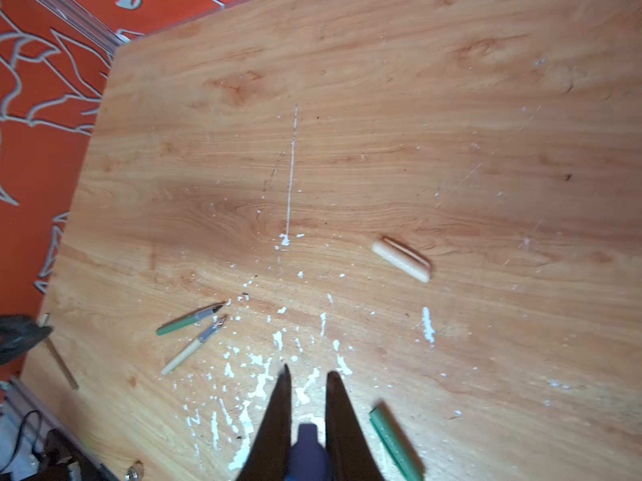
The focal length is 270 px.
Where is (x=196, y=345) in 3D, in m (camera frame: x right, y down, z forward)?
(-0.161, 0.126, 0.344)

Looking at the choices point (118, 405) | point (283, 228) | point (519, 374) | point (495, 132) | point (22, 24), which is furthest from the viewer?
point (22, 24)

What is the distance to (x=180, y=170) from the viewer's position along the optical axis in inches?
17.00

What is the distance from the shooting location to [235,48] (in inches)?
16.84

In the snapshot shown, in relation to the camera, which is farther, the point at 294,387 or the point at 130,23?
the point at 130,23

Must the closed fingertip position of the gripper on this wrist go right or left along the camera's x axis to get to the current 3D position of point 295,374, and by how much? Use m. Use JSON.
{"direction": "left", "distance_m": 0.022}

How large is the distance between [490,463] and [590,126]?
26.4 centimetres

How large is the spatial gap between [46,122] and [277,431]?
0.804 metres

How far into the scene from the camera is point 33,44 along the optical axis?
0.513 meters

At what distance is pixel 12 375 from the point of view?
542mm

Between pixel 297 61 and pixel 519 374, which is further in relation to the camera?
pixel 297 61

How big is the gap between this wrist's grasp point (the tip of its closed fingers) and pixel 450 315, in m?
0.192

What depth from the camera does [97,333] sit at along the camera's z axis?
44.6 cm

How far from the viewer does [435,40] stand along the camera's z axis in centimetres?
29.3

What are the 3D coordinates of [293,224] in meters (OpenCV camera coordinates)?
(-0.035, -0.019, 0.327)

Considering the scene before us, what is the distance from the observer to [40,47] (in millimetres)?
523

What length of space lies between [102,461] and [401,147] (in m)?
0.578

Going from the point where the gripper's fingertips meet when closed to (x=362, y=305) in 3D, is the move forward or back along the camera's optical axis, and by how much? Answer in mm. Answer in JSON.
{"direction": "forward", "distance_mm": 182}

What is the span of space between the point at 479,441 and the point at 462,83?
30.2 centimetres

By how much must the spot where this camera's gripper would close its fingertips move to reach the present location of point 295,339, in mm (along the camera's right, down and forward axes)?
(-24, 54, 205)

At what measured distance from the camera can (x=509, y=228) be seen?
0.239 meters

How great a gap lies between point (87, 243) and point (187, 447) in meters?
0.416

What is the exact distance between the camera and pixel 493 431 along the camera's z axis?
22.1cm

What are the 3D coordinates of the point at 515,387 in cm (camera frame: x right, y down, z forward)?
(15.1, 10.6, 22.0)

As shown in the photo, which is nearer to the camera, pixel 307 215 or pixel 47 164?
pixel 307 215

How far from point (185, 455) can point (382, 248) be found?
339 millimetres

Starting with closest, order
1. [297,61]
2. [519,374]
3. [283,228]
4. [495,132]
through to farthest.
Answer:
[519,374]
[495,132]
[283,228]
[297,61]
